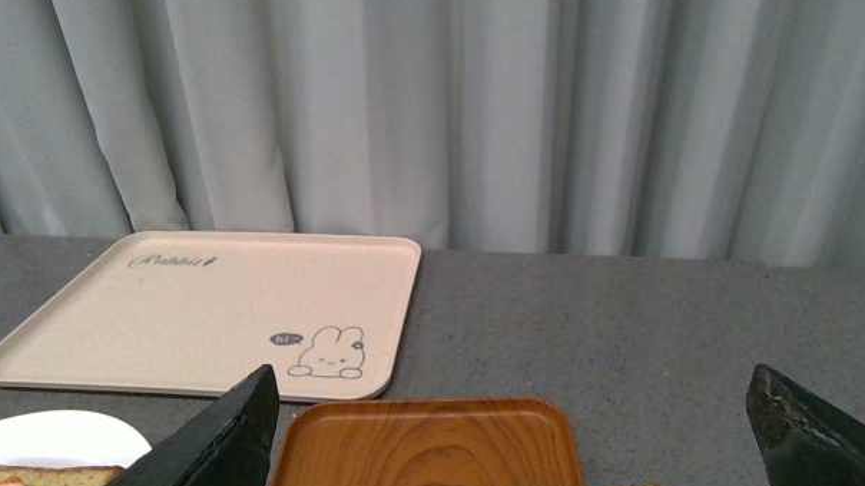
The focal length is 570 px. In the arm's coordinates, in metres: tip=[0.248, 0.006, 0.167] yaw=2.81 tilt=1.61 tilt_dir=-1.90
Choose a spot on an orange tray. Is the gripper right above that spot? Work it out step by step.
Orange tray: pixel (375, 476)
Going straight down, the gripper lands: below the image
Offset right in the image: about -0.074 m
Offset up in the image: about 0.211 m
Image right, in the arm's axes = (cos(yaw), sin(yaw)) = (cos(2.81), sin(2.81)) = (-0.946, 0.326)
Image up, in the arm's axes = (-sin(yaw), cos(yaw)) = (-0.326, -0.946)
Move = offset right * image right + offset up * image up = -0.074 * (-0.946, 0.326) + 0.211 * (-0.326, -0.946) = (0.001, -0.224) m
Target = tip + move = (0.248, 0.006) + (0.001, -0.224) = (0.249, -0.218) m
Length of the move = sqrt(0.001^2 + (-0.224)^2) = 0.224 m
Lined up (within 0.02 m)? 0.224 >= 0.02, so no
